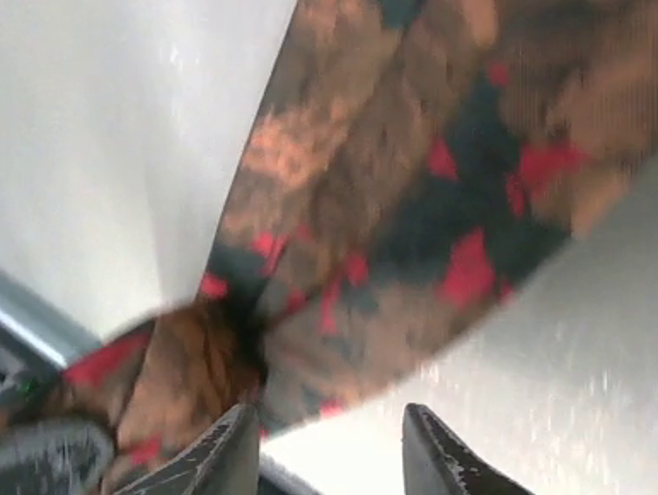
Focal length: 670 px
- how far to the fabric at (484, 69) from the fingertips
Give it in inches. Tell me briefly.
- The fingertips are 3.1 inches from the fabric.
